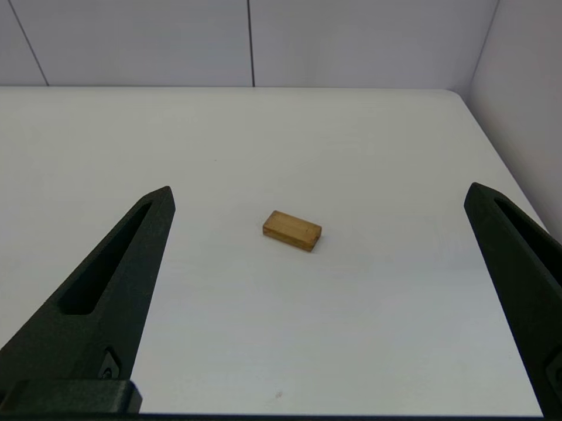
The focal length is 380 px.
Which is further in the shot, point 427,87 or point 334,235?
point 427,87

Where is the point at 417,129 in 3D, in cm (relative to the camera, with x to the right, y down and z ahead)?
(23.1, -13.7, 63.5)

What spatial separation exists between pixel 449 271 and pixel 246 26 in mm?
546

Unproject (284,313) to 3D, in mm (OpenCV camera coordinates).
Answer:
(4, 101, 371)

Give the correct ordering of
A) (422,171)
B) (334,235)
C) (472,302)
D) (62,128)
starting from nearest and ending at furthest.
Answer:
(472,302), (334,235), (422,171), (62,128)

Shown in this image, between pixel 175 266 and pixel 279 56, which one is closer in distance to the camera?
pixel 175 266

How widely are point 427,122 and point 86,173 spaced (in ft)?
1.817

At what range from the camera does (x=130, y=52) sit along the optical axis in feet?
2.375

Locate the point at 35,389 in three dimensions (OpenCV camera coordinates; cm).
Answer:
(-4.0, 3.0, 6.2)

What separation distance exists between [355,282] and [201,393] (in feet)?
0.602

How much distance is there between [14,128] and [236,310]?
55.6cm

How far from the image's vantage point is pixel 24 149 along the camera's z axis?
604 millimetres

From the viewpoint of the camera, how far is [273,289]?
39.3 centimetres

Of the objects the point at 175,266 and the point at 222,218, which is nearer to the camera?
the point at 175,266

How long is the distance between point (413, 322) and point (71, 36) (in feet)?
2.495

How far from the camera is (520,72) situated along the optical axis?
59.0cm

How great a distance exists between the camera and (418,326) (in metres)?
0.358

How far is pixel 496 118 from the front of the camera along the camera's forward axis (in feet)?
2.146

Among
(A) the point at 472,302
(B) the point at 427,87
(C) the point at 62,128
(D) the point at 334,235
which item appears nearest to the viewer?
(A) the point at 472,302

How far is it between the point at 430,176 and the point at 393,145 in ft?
0.295

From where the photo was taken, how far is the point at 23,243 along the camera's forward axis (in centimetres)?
44.7

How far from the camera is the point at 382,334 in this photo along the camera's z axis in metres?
0.352

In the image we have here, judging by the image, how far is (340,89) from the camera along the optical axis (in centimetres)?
75.7
